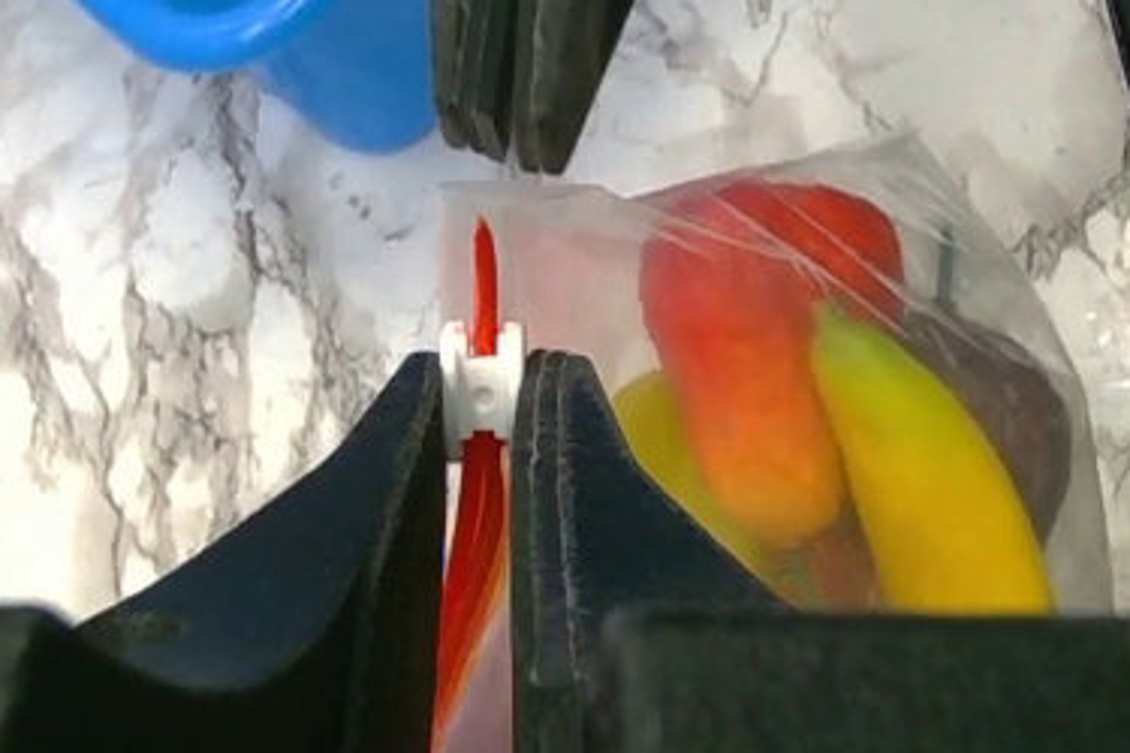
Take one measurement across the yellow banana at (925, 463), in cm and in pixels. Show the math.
True span ≈ 3.0 cm
Opposite edges: (850, 487), (991, 444)
Apparent span = sqrt((991 - 850)^2 + (487 - 444)^2) = 147 px
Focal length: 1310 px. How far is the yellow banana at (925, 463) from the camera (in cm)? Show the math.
Depth = focal length * true span / apparent span = 1310 * 3.0 / 147 = 26.7 cm
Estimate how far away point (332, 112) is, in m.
0.445
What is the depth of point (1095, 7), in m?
0.428
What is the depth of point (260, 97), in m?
0.508
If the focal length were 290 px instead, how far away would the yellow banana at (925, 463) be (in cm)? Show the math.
Depth = focal length * true span / apparent span = 290 * 3.0 / 147 = 5.9 cm
